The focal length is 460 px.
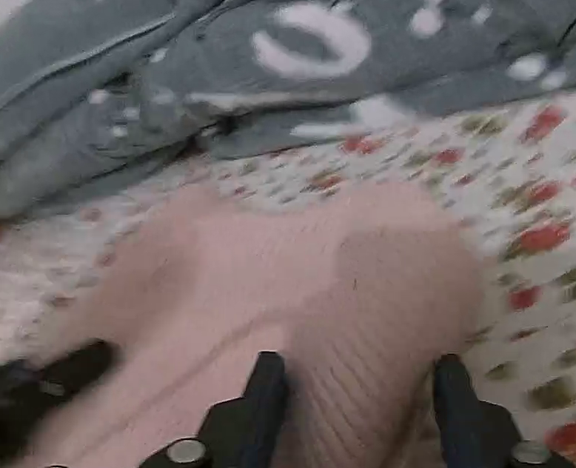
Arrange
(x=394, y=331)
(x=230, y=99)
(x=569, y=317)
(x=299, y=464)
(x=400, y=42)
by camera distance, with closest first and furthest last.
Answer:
(x=299, y=464)
(x=394, y=331)
(x=569, y=317)
(x=400, y=42)
(x=230, y=99)

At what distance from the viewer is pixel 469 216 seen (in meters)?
0.224

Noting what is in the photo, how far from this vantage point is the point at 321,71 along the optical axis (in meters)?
0.337

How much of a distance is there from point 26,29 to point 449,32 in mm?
549

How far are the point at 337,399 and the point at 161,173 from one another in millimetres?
449

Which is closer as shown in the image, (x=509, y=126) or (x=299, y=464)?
(x=299, y=464)

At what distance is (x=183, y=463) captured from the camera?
0.076 meters

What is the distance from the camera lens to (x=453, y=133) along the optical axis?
292 millimetres

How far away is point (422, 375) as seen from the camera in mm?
122

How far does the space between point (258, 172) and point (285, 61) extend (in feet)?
0.319

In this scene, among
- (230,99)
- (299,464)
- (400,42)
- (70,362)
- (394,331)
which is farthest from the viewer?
(230,99)

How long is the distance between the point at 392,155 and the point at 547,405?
0.218 m

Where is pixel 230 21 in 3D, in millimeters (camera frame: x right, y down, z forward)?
(-55, -185, 369)

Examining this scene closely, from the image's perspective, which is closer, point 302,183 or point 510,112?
point 510,112

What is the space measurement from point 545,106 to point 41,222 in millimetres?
688

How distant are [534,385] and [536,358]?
12 mm

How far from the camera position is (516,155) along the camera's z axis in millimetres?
245

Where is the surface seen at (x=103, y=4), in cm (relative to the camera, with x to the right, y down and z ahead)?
(-23.6, -27.7, 47.8)

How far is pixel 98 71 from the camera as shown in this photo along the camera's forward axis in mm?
453

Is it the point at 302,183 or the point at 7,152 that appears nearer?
the point at 302,183

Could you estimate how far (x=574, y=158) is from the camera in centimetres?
21.5

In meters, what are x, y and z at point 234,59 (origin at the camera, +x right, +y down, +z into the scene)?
(-0.048, -0.144, 0.361)

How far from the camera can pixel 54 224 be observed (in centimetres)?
60.3
